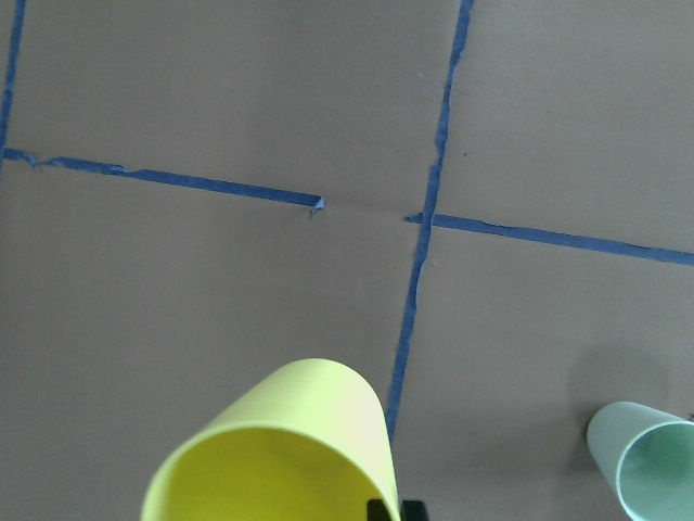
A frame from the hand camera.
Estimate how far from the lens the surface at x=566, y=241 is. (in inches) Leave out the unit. 16
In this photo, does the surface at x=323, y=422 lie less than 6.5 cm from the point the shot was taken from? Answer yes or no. no
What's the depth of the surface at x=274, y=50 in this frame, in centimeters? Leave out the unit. 43
